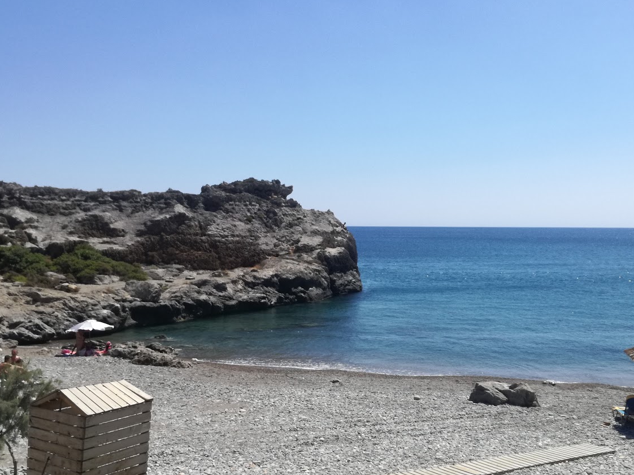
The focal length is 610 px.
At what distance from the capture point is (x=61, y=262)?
4299cm

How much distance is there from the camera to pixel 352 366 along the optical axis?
29551 millimetres

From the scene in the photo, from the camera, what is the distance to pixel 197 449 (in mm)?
13364

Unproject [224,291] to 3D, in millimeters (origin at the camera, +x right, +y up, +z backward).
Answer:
(-6892, -4104, -46312)

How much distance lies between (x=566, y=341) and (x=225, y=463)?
89.2ft

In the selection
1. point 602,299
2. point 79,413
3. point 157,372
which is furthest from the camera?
point 602,299

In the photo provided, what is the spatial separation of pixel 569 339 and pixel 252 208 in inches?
1371

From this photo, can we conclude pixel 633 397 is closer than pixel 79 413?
No

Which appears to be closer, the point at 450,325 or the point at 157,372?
the point at 157,372

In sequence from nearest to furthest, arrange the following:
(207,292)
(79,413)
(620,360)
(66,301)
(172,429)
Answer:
(79,413), (172,429), (620,360), (66,301), (207,292)

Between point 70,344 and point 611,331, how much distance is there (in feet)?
103

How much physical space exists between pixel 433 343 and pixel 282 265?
70.5ft

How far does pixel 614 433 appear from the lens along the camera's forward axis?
15.4m

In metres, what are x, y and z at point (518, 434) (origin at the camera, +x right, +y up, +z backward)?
(5.11, -5.02, -15.09)

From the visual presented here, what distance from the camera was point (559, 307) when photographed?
158 feet

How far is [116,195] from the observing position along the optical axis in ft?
189

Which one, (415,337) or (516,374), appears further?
(415,337)

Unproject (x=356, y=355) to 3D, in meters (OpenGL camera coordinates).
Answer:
(2.09, -6.20, -31.91)

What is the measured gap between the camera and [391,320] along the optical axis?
43177 millimetres

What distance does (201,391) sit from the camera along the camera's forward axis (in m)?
20.4

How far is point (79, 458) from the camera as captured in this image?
25.1ft

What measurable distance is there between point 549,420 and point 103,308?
27.4 m

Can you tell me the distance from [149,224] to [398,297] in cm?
2326
